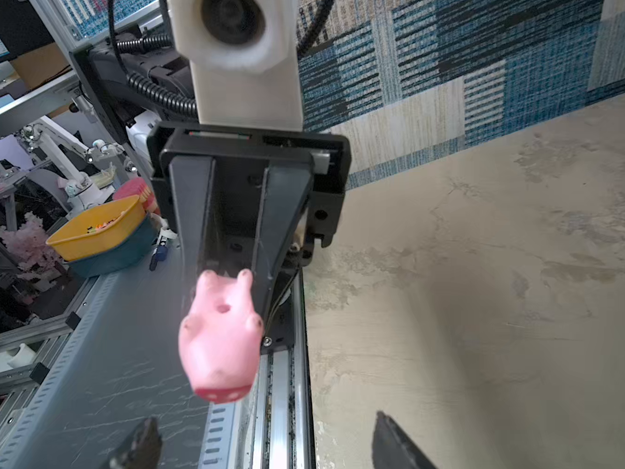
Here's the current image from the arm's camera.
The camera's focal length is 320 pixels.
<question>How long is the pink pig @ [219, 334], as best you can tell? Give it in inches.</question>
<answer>1.6</answer>
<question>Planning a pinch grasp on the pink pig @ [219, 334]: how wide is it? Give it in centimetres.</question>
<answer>2.7</answer>
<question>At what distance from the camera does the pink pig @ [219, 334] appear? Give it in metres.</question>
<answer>0.101</answer>
